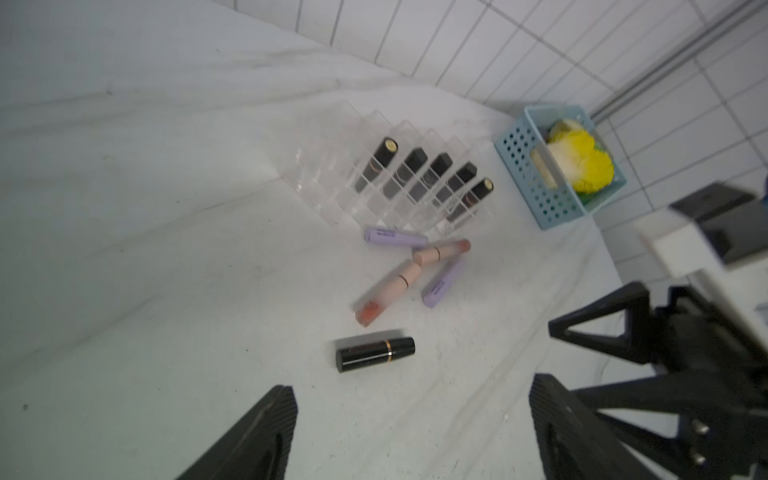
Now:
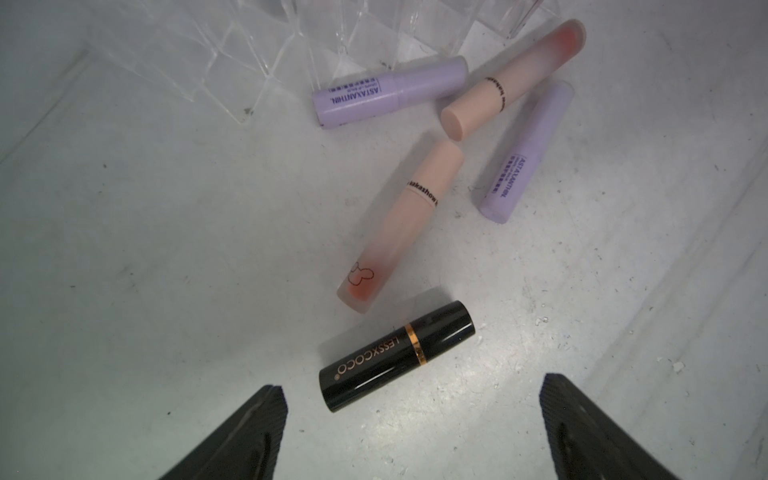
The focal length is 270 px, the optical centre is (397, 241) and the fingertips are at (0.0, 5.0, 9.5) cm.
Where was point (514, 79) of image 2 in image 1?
[444, 251]
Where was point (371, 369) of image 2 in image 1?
[366, 354]
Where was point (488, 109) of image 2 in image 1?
[433, 258]
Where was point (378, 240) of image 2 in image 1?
[381, 294]
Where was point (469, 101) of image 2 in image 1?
[427, 252]
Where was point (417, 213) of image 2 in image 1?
[399, 288]
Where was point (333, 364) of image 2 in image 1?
[346, 347]
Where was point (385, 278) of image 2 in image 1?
[379, 313]
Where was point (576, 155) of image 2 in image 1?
[465, 291]
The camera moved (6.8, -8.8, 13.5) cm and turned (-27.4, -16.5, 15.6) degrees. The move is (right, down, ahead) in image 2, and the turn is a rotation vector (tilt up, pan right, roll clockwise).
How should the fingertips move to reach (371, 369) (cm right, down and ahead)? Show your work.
In image 1: (366, 354)
Lens distortion: small
Corrected for the turn = (366, 354) rotated by (27.4, 16.5, -15.6) degrees = (457, 214)
Disparity in y = 214 - 369 = -155 px
Pixels from centre = 214 - 241 = -27 px
Depth = (focal length · move down - pixels from centre · move ahead) / disparity = (270 · (-8.8) - (-27) · 13.5) / (-155) = (-2376 - (-364.5)) / (-155) = -2011.5 / (-155) = 13.0 cm
Right of the camera ≈ -1.3 cm
Down from the camera ≈ 5.8 cm
Offset = (right, down, depth) - fingertips = (-1.3, 5.8, 13.0) - (0.0, 5.0, 9.5) = (-1.3, 0.8, 3.5) cm
Between the fingers? no
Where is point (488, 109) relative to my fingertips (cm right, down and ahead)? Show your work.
In image 1: (433, 258)
Lens distortion: small
Corrected for the turn = (433, 258) rotated by (27.4, 16.5, -15.6) degrees = (511, 92)
Disparity in x = 511 - 488 = 23 px
Pixels from centre = 511 - 397 = 114 px
Depth = (focal length · move right - pixels from centre · move ahead) / disparity = (270 · 6.8 - 114 · 13.5) / 23 = (1836 - 1539) / 23 = 297 / 23 = 12.9 cm
Right of the camera ≈ 4.4 cm
Down from the camera ≈ -6.0 cm
Offset = (right, down, depth) - fingertips = (4.4, -6.0, 12.9) - (0.0, 5.0, 9.5) = (4.4, -11.0, 3.4) cm
Between the fingers? no
